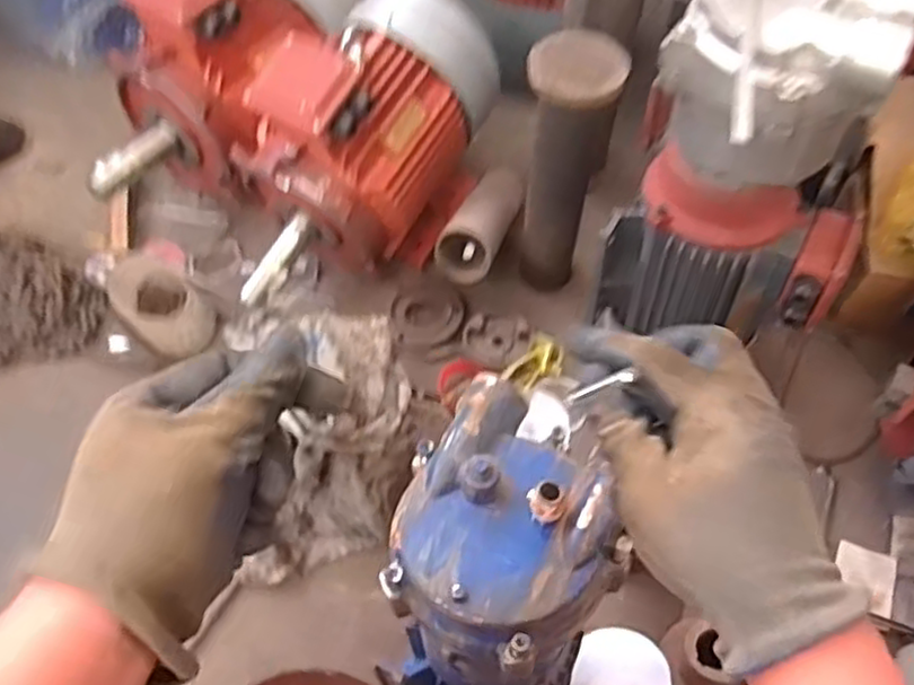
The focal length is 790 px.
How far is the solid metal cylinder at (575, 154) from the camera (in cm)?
112.4
